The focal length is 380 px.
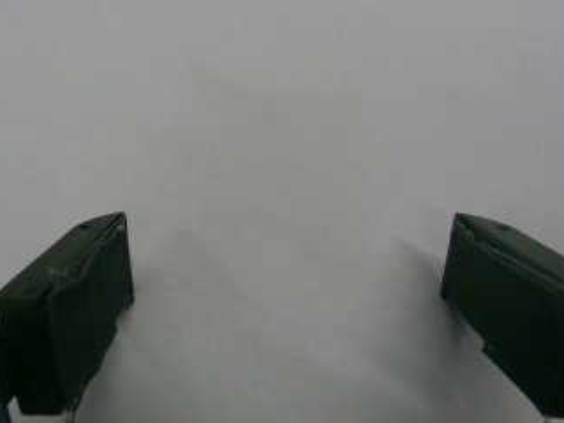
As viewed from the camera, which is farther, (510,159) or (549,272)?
(510,159)

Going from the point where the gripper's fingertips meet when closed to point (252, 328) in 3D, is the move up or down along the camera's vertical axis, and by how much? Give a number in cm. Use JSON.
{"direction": "down", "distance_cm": 2.4}

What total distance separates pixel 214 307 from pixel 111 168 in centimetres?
5.7

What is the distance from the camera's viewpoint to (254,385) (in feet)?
0.305

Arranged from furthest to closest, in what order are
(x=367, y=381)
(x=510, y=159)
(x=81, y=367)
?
(x=510, y=159), (x=367, y=381), (x=81, y=367)

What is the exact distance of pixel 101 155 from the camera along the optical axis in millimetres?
122

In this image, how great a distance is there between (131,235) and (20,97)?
0.242ft

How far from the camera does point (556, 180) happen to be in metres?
0.127

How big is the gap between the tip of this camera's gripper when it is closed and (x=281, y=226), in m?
0.002

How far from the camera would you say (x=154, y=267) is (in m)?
0.105

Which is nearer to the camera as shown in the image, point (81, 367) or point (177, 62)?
point (81, 367)

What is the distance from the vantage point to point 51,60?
140 mm

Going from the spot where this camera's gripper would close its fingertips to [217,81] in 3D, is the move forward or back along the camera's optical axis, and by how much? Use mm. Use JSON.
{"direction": "forward", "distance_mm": 26}

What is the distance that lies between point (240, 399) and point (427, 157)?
0.303 feet

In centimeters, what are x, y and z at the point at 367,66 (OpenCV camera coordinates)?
(3.2, -5.5, 14.7)

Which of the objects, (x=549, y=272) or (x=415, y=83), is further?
(x=415, y=83)

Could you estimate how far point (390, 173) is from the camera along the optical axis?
0.124 metres

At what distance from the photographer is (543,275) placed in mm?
67

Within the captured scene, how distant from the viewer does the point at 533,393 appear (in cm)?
6.8

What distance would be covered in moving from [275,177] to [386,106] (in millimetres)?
50

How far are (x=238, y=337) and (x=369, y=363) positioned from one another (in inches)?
1.31

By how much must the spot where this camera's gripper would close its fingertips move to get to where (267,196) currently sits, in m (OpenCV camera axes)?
(-0.005, -0.011, 0.005)

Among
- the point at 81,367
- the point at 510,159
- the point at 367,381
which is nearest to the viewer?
the point at 81,367

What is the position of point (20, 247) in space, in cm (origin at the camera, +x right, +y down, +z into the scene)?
(-7.6, 1.1, 10.5)

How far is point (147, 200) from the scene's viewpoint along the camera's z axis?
4.53 inches

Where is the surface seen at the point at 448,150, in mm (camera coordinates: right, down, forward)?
(55, -20, 130)

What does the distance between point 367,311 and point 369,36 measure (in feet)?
0.363
